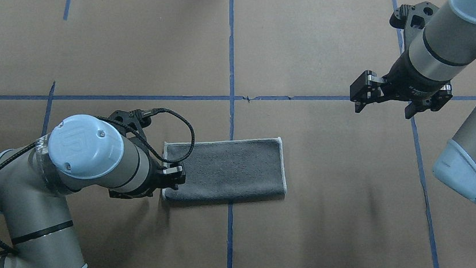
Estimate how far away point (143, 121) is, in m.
0.652
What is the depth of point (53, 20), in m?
0.971
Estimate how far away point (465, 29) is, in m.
0.454
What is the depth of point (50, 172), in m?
0.493
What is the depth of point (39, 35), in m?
0.947
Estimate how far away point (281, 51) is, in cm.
94.1
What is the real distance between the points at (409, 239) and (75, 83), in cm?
78.0
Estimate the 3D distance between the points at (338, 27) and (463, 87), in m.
0.314
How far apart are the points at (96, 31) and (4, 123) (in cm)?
29.0
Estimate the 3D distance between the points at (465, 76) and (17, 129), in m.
1.004
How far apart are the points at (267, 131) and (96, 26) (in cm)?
48.5
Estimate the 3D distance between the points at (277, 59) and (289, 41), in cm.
5.7
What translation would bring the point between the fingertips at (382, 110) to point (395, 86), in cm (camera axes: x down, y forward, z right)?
-2.5, -11.8, -2.2
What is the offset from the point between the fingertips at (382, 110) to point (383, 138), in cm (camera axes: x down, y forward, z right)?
4.8, 14.3, 5.2
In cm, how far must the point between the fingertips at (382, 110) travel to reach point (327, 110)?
18.0
